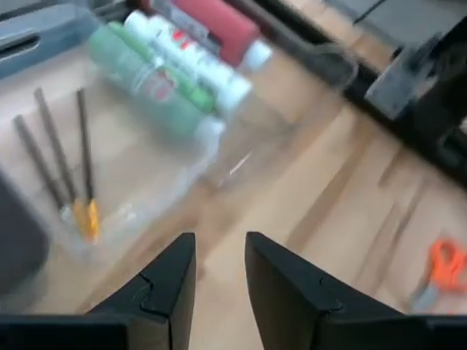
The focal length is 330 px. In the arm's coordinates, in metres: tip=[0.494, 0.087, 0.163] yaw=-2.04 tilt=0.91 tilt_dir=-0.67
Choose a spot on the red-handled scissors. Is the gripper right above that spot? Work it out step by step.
Red-handled scissors: at (458, 271)
Going straight down, the gripper lands at: (150, 323)
Gap right in the image ≈ 0.316 m
Gap up in the image ≈ 0.059 m
Image right, in the arm's axes = (cos(yaw), sin(yaw)) = (cos(-2.04), sin(-2.04)) = (-0.452, -0.892)
Image up, in the arm's axes = (-sin(yaw), cos(yaw)) = (0.892, -0.452)
Move = gap right × image right + gap up × image up = 0.316 × (-0.452, -0.892) + 0.059 × (0.892, -0.452) = (-0.090, -0.309) m
New position = tip + move = (0.494, 0.087) + (-0.090, -0.309) = (0.404, -0.222) m
Distance to move = √((-0.090)² + (-0.309)²) = 0.322 m
Lined up (within 0.02 m)? 0.322 ≥ 0.02, so no
